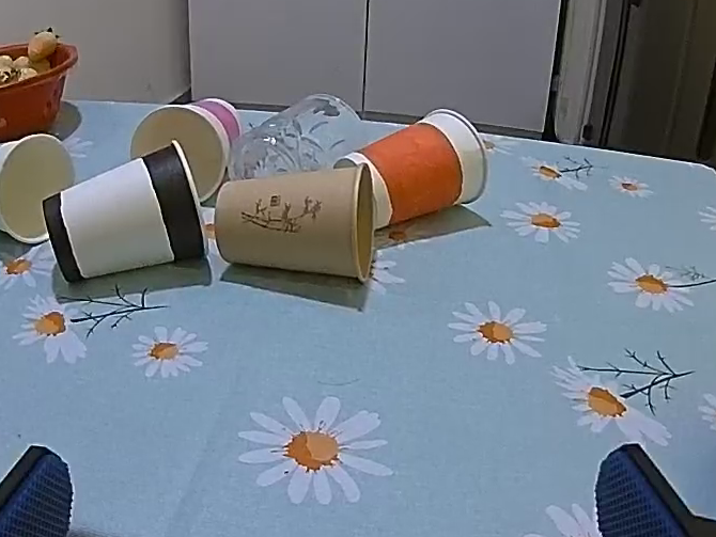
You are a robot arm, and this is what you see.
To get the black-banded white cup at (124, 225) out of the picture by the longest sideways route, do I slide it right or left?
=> Right.
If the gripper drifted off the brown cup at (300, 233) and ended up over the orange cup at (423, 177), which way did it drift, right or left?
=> Right.
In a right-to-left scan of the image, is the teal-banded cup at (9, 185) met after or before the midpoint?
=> After.
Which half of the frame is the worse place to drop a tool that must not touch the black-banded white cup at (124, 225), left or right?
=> Left.
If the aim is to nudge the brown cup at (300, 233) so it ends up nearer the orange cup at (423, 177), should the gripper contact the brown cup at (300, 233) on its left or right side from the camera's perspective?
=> Left.
